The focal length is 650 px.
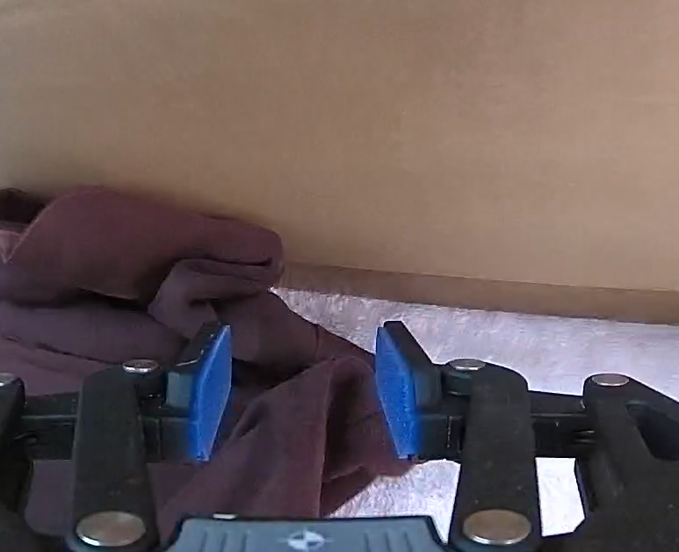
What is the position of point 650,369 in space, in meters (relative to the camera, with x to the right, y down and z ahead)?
(0.102, 0.033, 0.198)

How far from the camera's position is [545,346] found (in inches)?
8.49

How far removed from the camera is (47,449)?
0.281ft

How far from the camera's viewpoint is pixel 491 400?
0.091 meters

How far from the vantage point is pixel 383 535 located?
60mm

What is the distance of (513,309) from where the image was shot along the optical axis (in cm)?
23.3

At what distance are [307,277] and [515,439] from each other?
7.05 inches

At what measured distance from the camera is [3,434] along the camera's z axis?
76 millimetres

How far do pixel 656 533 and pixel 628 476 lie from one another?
1.1 centimetres

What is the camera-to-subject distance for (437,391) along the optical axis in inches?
4.01

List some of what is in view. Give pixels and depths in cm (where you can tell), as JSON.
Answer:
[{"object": "white cover", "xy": [596, 351], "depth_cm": 20.8}, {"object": "hoodie", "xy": [77, 313]}]

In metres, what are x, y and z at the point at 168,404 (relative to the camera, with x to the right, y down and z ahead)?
(-0.024, 0.019, 0.092)

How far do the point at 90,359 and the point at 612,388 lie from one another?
18.4 centimetres

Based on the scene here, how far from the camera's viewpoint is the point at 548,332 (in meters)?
0.218

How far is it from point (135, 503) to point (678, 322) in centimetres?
20.2
